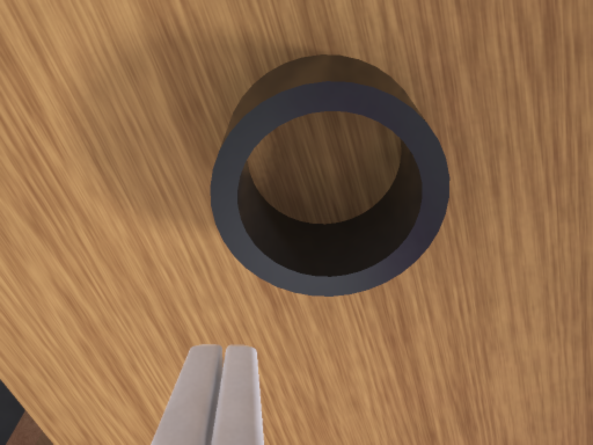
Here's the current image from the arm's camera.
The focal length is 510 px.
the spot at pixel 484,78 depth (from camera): 233 millimetres
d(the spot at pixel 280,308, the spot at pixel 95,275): 107 millimetres
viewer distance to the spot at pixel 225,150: 199 millimetres
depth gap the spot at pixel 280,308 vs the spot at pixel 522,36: 74 millimetres
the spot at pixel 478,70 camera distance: 231 millimetres
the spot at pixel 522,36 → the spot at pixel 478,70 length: 22 millimetres
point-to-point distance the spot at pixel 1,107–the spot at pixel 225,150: 121 millimetres
